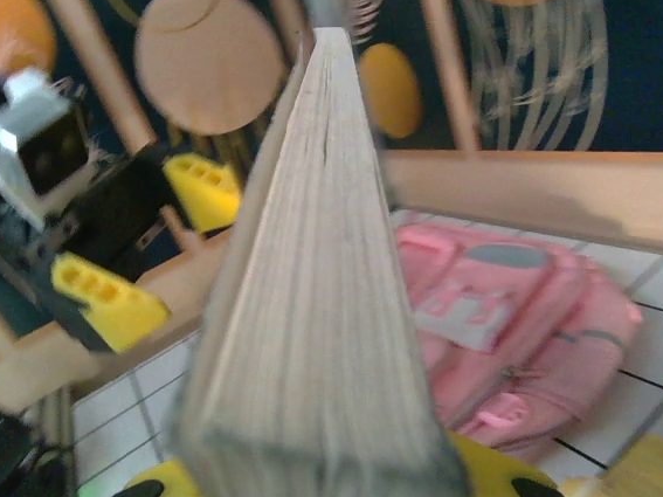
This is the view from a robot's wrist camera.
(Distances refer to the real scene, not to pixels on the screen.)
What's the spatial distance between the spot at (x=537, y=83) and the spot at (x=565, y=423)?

45.6 centimetres.

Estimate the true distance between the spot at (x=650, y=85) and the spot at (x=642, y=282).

21.9 centimetres.

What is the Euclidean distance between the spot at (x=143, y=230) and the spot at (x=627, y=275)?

53.1 centimetres.

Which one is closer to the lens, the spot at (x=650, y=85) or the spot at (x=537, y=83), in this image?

The spot at (x=650, y=85).

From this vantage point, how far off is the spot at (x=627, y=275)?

54.4 centimetres.

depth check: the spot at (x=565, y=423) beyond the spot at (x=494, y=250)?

No.

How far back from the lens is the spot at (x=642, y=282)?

52.6 centimetres.

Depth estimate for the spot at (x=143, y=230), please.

31.7 centimetres.

